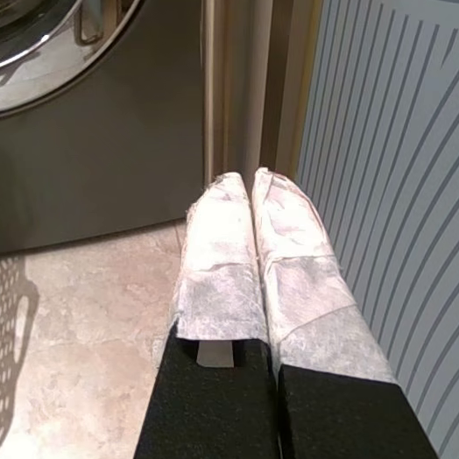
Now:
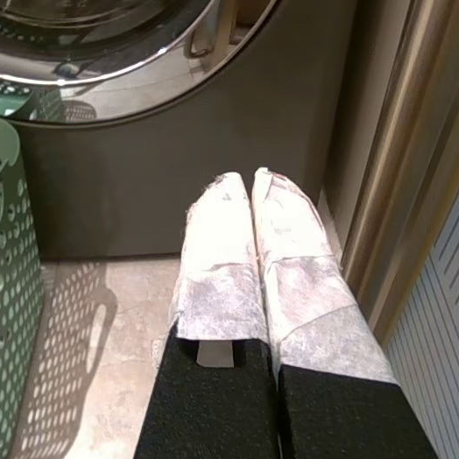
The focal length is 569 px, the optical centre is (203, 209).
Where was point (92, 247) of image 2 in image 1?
[9, 242]
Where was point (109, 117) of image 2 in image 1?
[5, 109]
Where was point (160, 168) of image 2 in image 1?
[64, 155]
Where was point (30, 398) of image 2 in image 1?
out of view
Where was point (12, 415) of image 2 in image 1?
out of view
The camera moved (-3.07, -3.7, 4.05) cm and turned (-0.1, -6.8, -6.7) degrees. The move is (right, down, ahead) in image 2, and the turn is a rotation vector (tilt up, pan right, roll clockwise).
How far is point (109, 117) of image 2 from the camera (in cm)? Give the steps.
In image 1: (5, 109)
Lens distortion: small
Without the rotation = (5, 109) rotated by (0.1, 6.8, 6.7) degrees = (90, 93)
Disparity in y = 93 - 117 = -24 px
Pixels from centre = 93 - 209 = -116 px
Depth = (focal length × move down - pixels from centre × move ahead) / disparity = (569 × (-3.7) - (-116) × 4.05) / (-24) = (-2105.3 - (-469.8)) / (-24) = -1635.5 / (-24) = 68.1 cm
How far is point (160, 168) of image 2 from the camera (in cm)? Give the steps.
In image 1: (64, 155)
Lens distortion: small
Without the rotation = (64, 155) rotated by (0.1, 6.8, 6.7) degrees = (141, 144)
Disparity in y = 144 - 168 = -24 px
Pixels from centre = 144 - 209 = -65 px
Depth = (focal length × move down - pixels from centre × move ahead) / disparity = (569 × (-3.7) - (-65) × 4.05) / (-24) = (-2105.3 - (-263.25)) / (-24) = -1842.05 / (-24) = 76.8 cm
